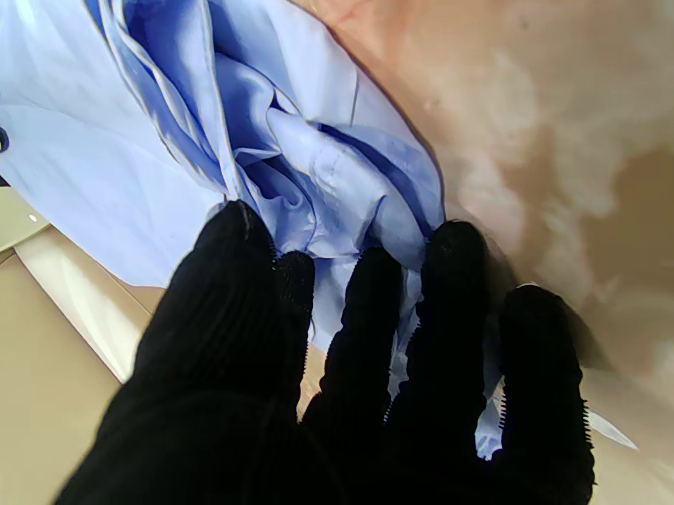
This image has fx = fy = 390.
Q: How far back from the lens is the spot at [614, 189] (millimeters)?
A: 91 mm.
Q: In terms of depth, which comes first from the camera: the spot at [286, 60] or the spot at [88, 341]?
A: The spot at [286, 60].
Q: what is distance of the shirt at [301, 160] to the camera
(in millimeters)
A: 134 mm.
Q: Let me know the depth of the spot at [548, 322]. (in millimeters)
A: 112 mm.
